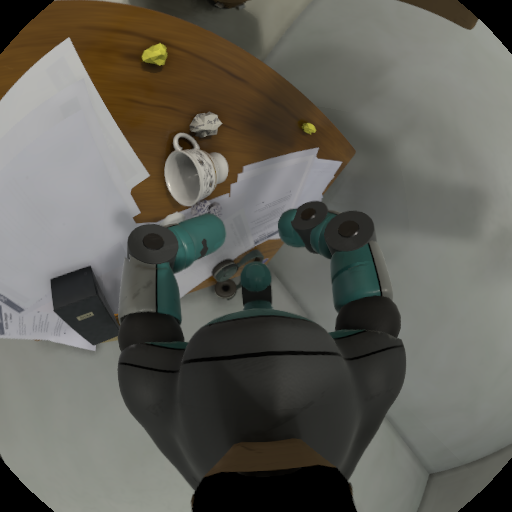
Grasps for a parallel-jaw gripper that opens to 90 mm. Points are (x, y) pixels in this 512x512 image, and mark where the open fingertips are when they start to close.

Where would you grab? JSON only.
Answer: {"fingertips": [[188, 115], [218, 131]]}

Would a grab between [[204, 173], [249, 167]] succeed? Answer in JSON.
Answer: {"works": false, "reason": "finger_hits_object"}

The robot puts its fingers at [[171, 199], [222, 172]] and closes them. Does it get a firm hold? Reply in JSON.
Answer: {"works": true}

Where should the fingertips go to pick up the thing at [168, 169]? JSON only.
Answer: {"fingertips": [[181, 207], [203, 148]]}

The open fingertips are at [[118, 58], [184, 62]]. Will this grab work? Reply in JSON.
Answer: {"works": true}

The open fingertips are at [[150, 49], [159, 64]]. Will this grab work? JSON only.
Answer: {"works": false, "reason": "too_narrow"}

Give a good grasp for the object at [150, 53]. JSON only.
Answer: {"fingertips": [[153, 35], [155, 75]]}

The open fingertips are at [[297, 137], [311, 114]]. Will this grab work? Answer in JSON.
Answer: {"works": true}

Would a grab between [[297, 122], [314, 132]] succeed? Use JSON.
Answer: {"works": true}

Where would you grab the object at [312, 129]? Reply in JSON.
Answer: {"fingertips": [[301, 135], [312, 118]]}

